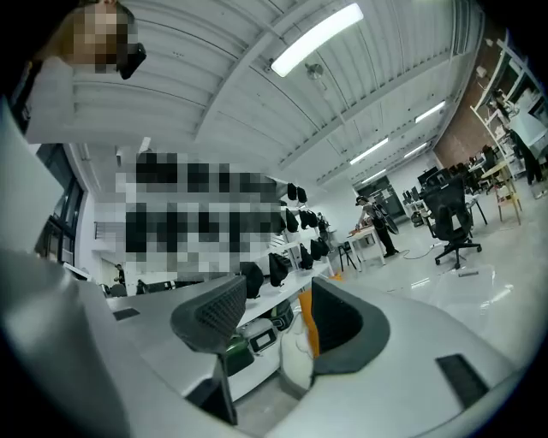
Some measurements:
Comparing how far pixel (262, 128) and pixel (194, 139) are from the camera, the farther is pixel (262, 128).
Subtracting the depth of pixel (183, 106) from that of pixel (377, 280) gives 0.44 metres.
Of pixel (223, 151) and pixel (288, 188), the more distant from the viewpoint is pixel (223, 151).
Pixel (378, 124) has a depth from the camera of 2.38 metres.
